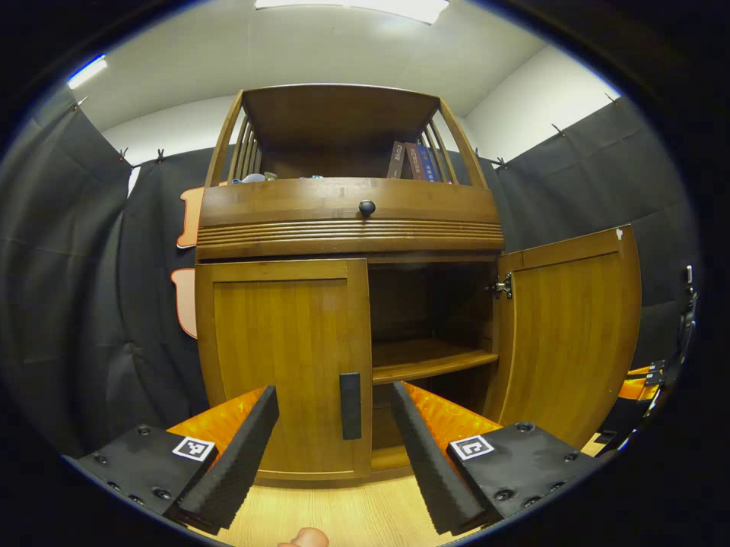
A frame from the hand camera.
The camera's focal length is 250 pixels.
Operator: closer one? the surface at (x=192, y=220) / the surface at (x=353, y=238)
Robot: the surface at (x=353, y=238)
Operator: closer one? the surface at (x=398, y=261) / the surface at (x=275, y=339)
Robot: the surface at (x=275, y=339)
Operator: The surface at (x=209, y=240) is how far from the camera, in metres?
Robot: around 0.327 m
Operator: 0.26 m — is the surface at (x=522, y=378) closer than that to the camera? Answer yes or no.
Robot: no
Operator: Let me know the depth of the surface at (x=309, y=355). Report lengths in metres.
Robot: around 0.344 m
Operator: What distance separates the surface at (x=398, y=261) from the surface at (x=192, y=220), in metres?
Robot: around 0.862 m
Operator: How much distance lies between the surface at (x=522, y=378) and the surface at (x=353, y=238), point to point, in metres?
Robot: around 0.411 m
